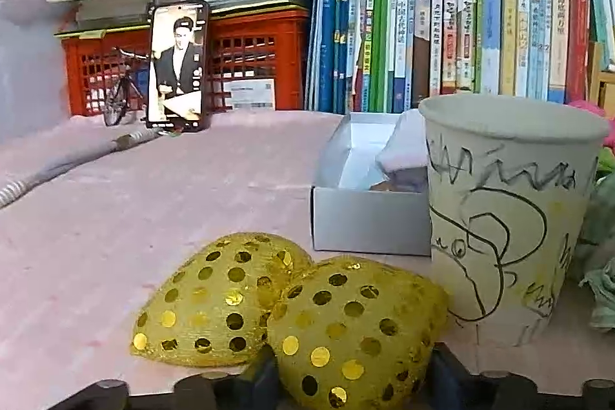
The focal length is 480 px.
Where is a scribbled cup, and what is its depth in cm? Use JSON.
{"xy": [510, 225], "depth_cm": 15.7}
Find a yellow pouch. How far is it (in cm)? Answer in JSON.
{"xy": [355, 341], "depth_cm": 12.8}
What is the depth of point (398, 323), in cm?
13.5
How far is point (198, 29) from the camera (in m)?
0.512
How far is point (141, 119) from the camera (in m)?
0.597
